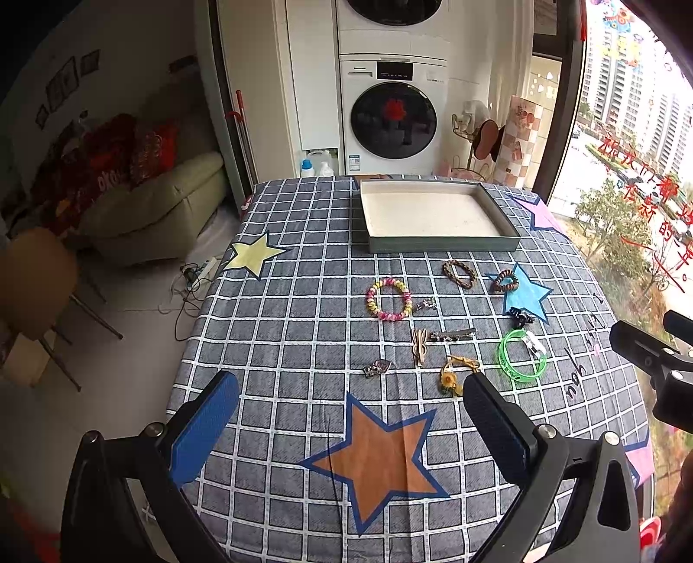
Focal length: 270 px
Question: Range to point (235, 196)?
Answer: 1398 millimetres

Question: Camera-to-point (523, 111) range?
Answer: 777 millimetres

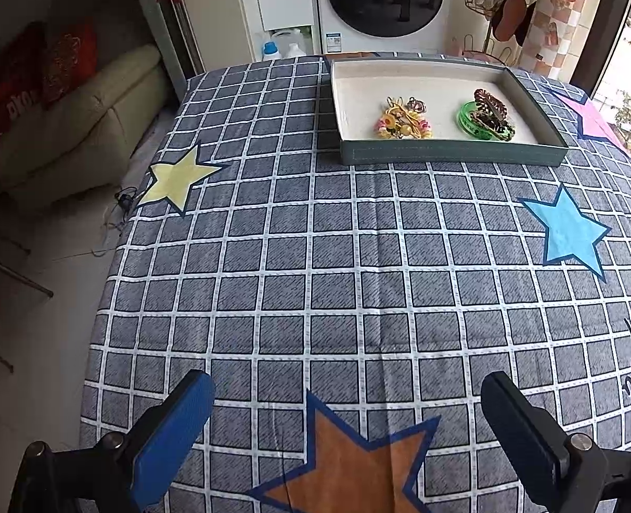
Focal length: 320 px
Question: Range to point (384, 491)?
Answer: 188 millimetres

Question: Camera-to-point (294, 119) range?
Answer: 405 millimetres

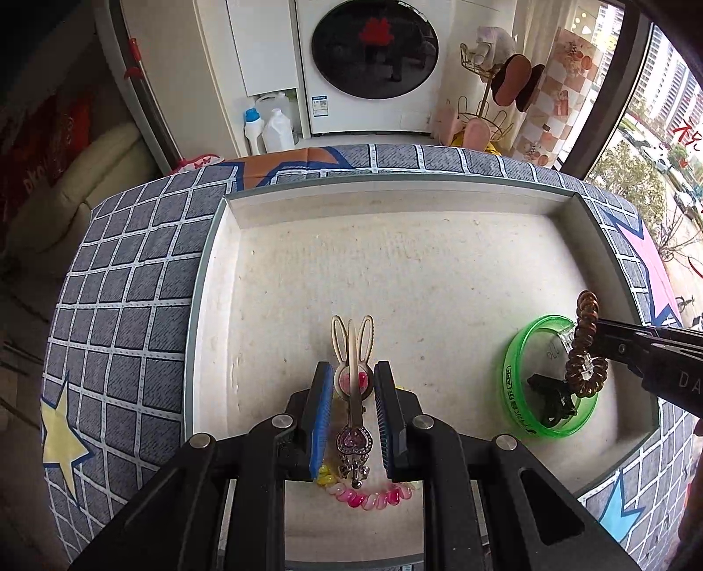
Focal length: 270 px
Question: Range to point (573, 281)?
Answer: 165 millimetres

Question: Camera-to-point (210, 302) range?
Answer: 140 millimetres

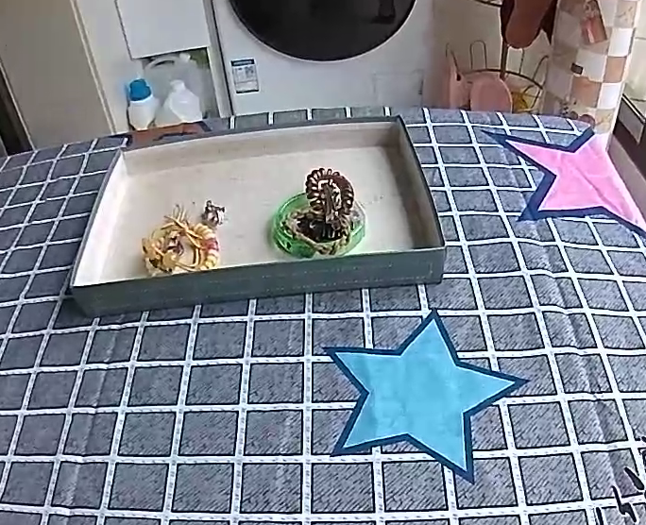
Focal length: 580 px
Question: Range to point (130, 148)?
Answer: 585 millimetres

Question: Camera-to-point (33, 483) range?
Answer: 339 millimetres

